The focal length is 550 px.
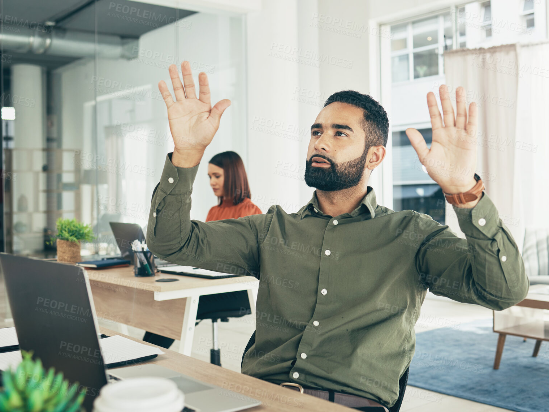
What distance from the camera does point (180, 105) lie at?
1338 millimetres

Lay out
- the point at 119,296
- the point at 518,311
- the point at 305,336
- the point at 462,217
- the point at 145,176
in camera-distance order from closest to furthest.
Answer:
the point at 462,217 < the point at 305,336 < the point at 119,296 < the point at 518,311 < the point at 145,176

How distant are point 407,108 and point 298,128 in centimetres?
121

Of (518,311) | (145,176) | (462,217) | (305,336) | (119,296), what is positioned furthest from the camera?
(145,176)

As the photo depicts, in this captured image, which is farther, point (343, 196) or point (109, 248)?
point (109, 248)

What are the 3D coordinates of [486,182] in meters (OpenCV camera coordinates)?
(2.00, -0.22, 5.21)

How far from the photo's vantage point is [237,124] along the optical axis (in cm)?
597

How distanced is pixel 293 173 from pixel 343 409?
5098mm

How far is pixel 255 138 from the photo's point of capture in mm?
5877

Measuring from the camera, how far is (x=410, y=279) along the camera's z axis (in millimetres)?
1444

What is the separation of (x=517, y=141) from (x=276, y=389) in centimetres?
472

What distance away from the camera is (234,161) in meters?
3.72

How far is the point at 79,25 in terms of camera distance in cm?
503

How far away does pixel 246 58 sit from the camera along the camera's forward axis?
596cm

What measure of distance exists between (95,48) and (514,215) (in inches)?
164

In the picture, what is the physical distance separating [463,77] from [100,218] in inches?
146

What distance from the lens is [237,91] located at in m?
5.95

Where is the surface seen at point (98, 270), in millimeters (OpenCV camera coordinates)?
(-969, 357, 3055)

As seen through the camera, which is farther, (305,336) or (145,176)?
(145,176)

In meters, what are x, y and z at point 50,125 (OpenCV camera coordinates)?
(-1.98, -0.71, 4.92)

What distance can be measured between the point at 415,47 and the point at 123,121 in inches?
121

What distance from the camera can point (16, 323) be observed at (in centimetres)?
101

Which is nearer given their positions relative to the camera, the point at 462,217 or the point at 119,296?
the point at 462,217
